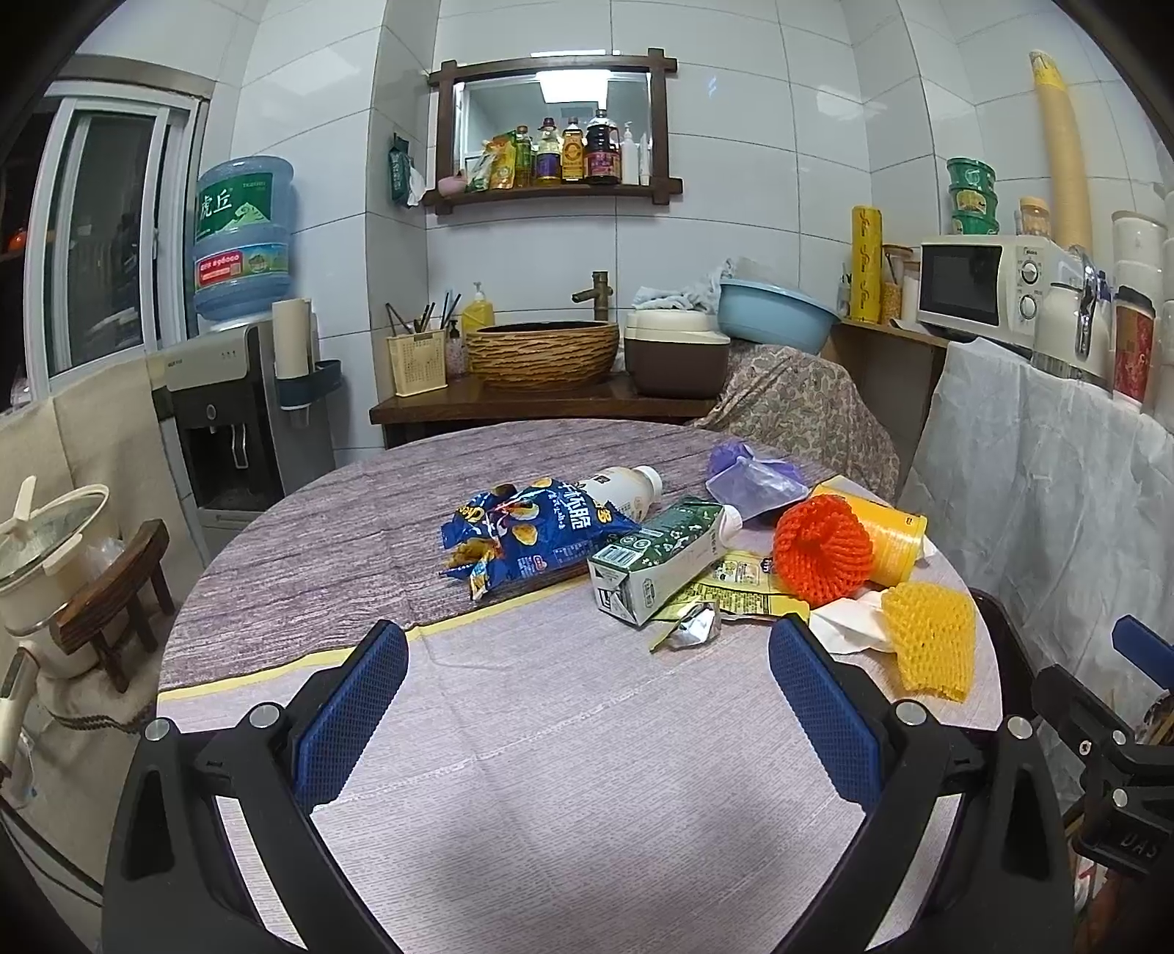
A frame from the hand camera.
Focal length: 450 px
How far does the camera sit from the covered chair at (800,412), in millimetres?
About 927 millimetres from the camera.
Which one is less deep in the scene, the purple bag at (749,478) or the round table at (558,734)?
It looks like the round table is nearer.
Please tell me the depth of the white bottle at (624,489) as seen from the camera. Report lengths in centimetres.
Roughly 38.1 centimetres from the viewpoint.
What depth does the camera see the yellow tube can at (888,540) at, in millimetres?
Close to 305 millimetres.
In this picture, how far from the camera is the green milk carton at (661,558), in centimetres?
It's about 30.3 centimetres away.
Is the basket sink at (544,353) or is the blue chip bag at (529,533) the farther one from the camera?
The basket sink is further away.
